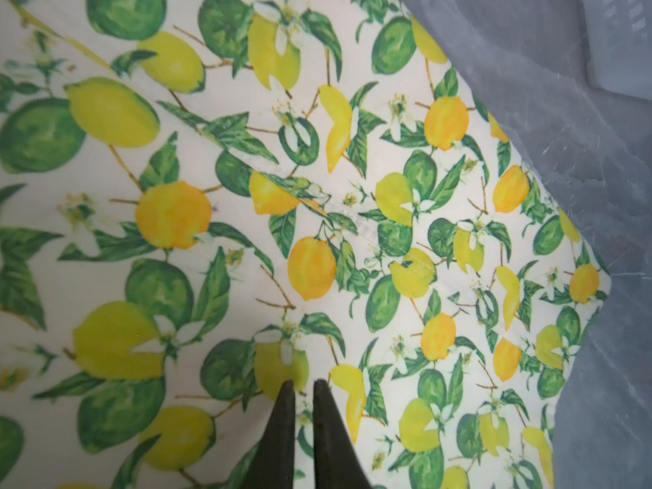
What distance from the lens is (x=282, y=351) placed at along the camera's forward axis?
103 millimetres

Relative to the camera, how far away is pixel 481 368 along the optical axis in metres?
0.158

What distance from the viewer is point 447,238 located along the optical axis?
0.150 metres

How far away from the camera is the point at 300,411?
0.106 metres

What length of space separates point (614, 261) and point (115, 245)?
0.362 m

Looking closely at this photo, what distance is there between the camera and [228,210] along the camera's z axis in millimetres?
100

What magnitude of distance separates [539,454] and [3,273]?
25.5 centimetres

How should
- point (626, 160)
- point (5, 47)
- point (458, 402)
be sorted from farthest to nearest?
point (626, 160), point (458, 402), point (5, 47)

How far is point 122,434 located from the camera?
78 mm

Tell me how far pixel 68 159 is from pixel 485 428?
0.708ft

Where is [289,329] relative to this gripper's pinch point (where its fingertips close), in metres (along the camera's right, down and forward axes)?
(-0.006, -0.019, 0.010)

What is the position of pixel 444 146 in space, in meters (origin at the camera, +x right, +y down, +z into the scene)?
(0.058, -0.045, 0.138)

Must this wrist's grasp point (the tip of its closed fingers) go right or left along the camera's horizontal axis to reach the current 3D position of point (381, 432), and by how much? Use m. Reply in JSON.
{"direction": "right", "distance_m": 0.032}

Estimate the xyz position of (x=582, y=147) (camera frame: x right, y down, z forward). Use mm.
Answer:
(213, -76, 245)

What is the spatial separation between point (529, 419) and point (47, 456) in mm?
222

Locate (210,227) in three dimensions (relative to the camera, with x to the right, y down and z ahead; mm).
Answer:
(-42, -6, 96)

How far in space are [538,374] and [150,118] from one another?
9.25 inches

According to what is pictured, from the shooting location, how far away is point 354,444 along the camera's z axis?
117 mm

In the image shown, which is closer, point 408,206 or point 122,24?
point 122,24

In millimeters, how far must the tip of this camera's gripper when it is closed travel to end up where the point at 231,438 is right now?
28

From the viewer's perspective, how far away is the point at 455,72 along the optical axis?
13.4 cm

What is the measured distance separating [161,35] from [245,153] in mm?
45

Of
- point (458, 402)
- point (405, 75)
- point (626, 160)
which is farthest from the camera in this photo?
point (626, 160)

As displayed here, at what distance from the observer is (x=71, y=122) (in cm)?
7.9

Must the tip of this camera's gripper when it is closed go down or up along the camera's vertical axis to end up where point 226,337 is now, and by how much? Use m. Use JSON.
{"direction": "up", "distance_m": 0.019}

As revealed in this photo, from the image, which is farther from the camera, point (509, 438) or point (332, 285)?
point (509, 438)
